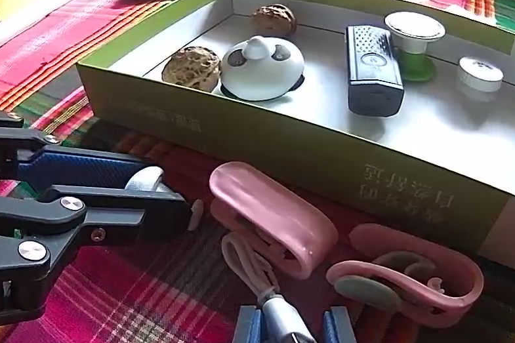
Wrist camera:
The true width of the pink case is 22 mm.
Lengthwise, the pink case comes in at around 48 mm.
